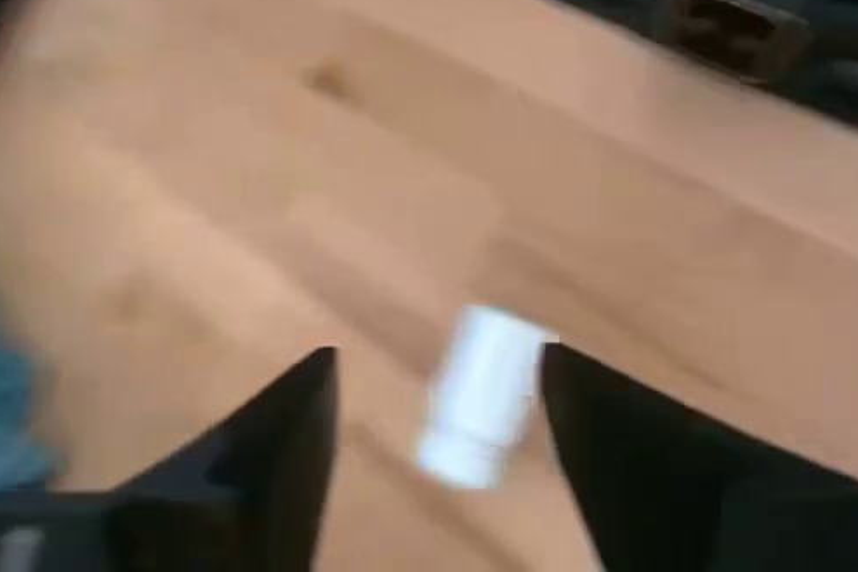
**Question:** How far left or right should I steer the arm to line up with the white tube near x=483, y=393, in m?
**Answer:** About 0.033 m right.

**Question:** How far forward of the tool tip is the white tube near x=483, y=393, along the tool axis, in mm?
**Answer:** About 116 mm along the axis.

